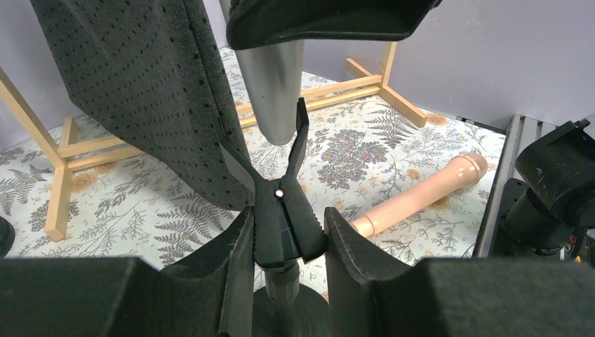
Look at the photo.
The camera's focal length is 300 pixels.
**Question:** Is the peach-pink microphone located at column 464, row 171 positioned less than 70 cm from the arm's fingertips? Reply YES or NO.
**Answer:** YES.

